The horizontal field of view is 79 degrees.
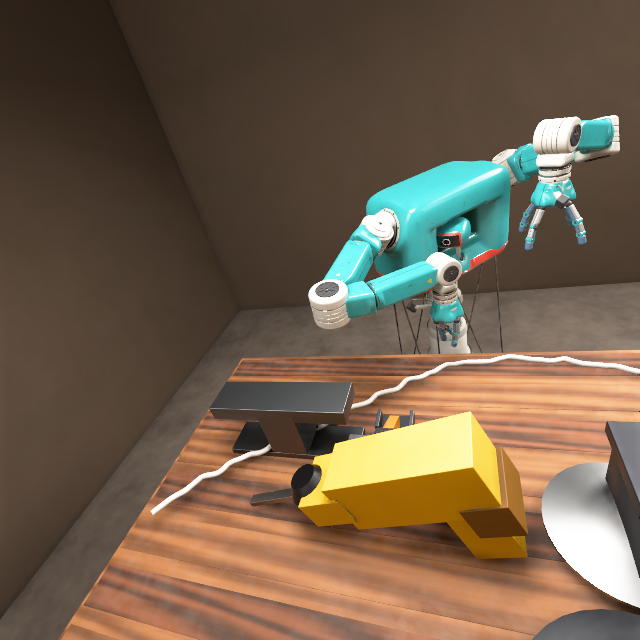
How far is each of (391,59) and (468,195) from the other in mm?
1478

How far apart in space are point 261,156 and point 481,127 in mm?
1391

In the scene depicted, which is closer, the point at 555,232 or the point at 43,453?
the point at 43,453

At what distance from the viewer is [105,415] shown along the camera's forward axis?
2.175m

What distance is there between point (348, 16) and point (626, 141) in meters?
1.629

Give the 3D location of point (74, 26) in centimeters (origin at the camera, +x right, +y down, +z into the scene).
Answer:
(-134.6, -161.0, 212.3)

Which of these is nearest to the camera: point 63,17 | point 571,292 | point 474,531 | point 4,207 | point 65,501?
point 474,531

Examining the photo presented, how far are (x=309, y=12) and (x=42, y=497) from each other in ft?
9.293

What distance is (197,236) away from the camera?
9.864 ft

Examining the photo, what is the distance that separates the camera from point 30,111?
6.168 feet

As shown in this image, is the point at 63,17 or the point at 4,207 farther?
the point at 63,17

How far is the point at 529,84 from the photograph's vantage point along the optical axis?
2037 millimetres

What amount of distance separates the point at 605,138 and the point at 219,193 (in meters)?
2.510

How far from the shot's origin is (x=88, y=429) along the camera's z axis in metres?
2.075

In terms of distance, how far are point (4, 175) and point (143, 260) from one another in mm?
836

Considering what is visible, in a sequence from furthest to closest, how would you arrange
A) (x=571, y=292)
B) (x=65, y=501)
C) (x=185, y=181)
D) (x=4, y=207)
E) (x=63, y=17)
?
(x=185, y=181), (x=571, y=292), (x=63, y=17), (x=65, y=501), (x=4, y=207)

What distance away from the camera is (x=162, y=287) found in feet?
8.638

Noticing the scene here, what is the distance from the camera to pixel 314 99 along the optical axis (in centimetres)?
235.3

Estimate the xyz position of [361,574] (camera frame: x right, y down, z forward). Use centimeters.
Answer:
(8.0, 48.9, 74.3)

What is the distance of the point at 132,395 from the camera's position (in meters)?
2.354

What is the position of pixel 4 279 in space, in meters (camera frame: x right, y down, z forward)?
(-1.415, -0.182, 1.736)

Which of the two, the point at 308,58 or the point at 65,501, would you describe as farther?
the point at 308,58

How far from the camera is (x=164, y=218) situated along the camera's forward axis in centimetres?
268.5
